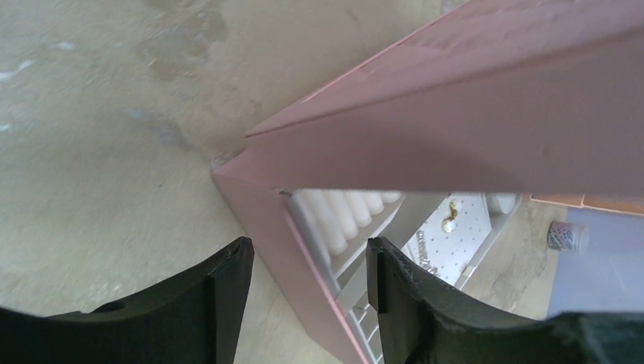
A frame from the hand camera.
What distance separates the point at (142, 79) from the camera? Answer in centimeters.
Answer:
19.0cm.
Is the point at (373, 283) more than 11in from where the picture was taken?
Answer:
Nope.
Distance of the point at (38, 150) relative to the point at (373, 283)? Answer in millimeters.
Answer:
169mm.
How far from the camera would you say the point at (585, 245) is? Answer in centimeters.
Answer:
63.2cm.
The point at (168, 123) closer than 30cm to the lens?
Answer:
Yep.
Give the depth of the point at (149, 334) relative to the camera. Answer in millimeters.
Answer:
62mm.
